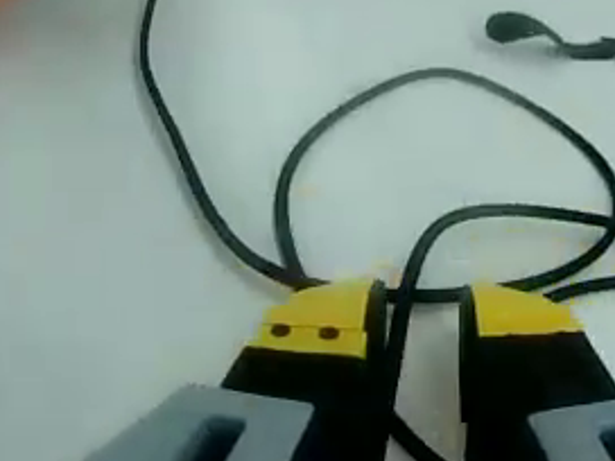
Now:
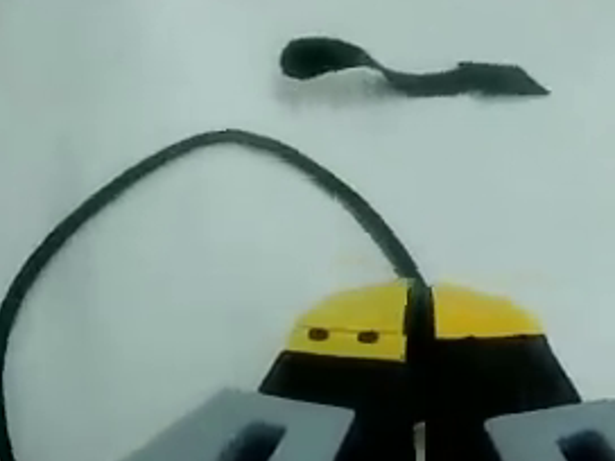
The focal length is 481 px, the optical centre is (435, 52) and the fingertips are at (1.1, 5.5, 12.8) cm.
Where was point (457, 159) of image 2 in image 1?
out of view
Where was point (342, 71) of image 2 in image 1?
[529, 38]
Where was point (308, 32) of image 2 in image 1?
[502, 9]
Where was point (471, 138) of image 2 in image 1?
out of view
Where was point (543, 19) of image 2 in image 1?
out of view
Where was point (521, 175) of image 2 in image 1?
out of view
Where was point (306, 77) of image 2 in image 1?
[506, 42]
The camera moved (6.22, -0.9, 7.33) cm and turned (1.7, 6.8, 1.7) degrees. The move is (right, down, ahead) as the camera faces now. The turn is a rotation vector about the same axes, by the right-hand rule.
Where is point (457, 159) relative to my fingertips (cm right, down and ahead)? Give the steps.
Match in image 1: out of view, so can't triangulate
Depth by eye ≈ 18.6 cm
Right of the camera = (x - centre x) * depth / focal length = (457 - 435) * 18.6 / 481 = 0.9 cm
Down from the camera = (y - centre y) * depth / focal length = (159 - 52) * 18.6 / 481 = 4.1 cm
From the fingertips = (right, down, depth) - fingertips = (0.9, 4.1, 18.6) - (1.1, 5.5, 12.8) = (-0.2, -1.4, 5.8) cm
Between the fingers? no
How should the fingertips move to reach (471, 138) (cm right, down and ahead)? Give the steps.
Match in image 1: out of view, so can't triangulate
Depth by eye ≈ 20.2 cm
Right of the camera = (x - centre x) * depth / focal length = (471 - 435) * 20.2 / 481 = 1.5 cm
Down from the camera = (y - centre y) * depth / focal length = (138 - 52) * 20.2 / 481 = 3.6 cm
From the fingertips = (right, down, depth) - fingertips = (1.5, 3.6, 20.2) - (1.1, 5.5, 12.8) = (0.4, -1.9, 7.4) cm
Between the fingers? no
